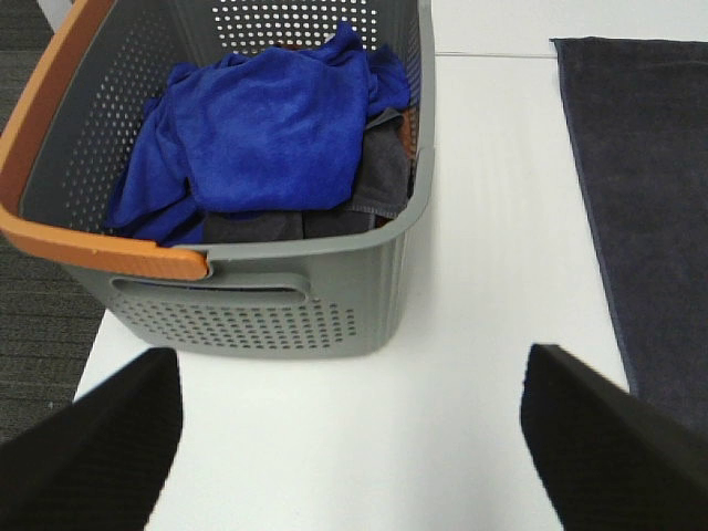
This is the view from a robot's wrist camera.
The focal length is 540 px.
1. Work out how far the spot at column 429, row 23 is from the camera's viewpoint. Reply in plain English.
Roughly 44.5 cm from the viewpoint.
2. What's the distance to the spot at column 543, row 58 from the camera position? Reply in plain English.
It's 65.6 cm away.
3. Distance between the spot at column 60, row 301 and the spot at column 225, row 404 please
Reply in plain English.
105.7 cm or so.
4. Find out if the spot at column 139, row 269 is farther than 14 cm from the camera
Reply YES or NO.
YES
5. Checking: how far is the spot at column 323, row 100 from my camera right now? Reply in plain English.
It's roughly 50.6 cm from the lens.
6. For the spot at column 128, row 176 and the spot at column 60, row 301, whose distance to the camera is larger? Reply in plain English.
The spot at column 60, row 301 is more distant.
